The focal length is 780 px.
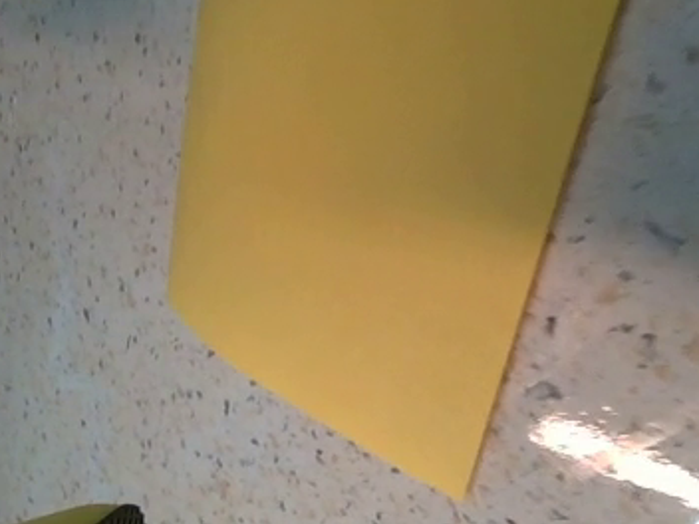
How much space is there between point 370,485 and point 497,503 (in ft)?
0.12

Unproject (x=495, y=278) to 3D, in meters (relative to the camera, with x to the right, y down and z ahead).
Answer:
(0.026, 0.003, 0.136)

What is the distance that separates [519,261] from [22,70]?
0.633 ft

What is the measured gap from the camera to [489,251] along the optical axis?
0.14 metres

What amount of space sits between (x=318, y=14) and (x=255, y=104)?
0.03 metres

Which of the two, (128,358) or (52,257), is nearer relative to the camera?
(128,358)

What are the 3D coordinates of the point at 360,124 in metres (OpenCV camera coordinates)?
(0.002, -0.027, 0.154)

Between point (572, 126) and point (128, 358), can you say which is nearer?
point (572, 126)

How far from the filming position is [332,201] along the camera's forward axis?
0.16 m

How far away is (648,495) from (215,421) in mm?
123

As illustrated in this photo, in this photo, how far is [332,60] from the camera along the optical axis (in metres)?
0.16

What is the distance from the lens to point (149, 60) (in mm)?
206

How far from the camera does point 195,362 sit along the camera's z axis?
214mm

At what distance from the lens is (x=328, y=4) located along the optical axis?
0.509ft

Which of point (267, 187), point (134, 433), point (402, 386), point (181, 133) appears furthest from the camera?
point (134, 433)

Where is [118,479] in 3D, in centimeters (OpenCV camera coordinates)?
(-7.3, 6.9, 25.9)

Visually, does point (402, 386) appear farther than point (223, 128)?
No

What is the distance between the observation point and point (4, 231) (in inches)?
11.46

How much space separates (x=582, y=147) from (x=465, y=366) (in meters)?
0.05

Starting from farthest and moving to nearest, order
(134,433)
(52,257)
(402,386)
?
(52,257) → (134,433) → (402,386)

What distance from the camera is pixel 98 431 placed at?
0.867 feet

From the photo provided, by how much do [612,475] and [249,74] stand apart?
0.373ft

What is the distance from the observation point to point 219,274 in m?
0.20
